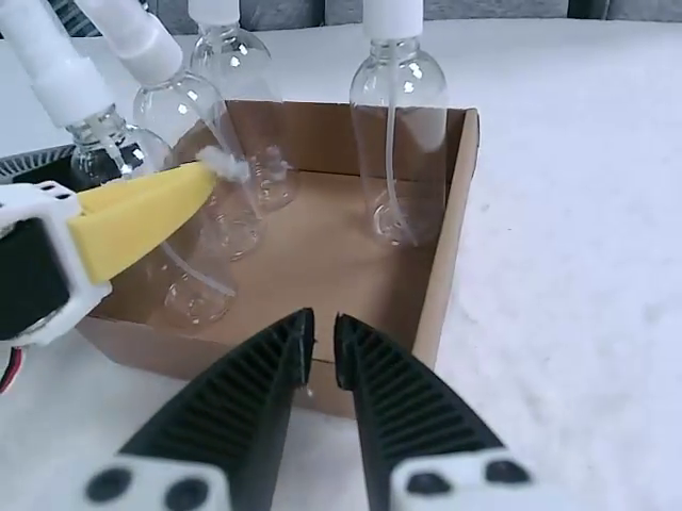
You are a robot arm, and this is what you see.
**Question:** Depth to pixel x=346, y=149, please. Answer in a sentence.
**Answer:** From the viewpoint of this photo, pixel x=346, y=149 is 30.0 cm away.

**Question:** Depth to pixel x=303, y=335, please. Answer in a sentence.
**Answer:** From the viewpoint of this photo, pixel x=303, y=335 is 12.5 cm away.

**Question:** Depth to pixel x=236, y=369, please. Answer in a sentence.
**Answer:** From the viewpoint of this photo, pixel x=236, y=369 is 10.5 cm away.

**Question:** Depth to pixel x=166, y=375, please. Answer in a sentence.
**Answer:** From the viewpoint of this photo, pixel x=166, y=375 is 23.5 cm away.

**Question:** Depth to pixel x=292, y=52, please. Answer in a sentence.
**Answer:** From the viewpoint of this photo, pixel x=292, y=52 is 43.9 cm away.

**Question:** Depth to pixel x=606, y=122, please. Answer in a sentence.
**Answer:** From the viewpoint of this photo, pixel x=606, y=122 is 31.3 cm away.

